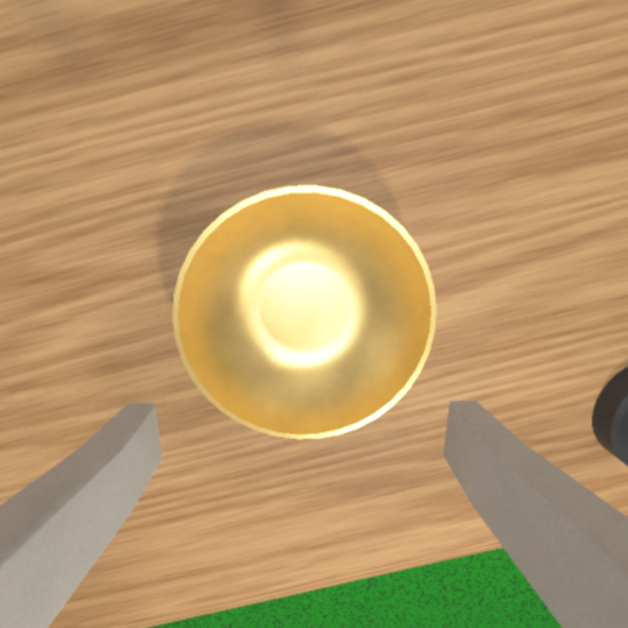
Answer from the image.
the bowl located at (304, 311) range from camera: 23.9 centimetres
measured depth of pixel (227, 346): 23.1 centimetres
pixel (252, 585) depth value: 30.9 centimetres
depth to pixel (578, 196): 23.2 centimetres
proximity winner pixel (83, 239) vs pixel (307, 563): Pixel (83, 239)
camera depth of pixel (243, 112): 20.6 centimetres
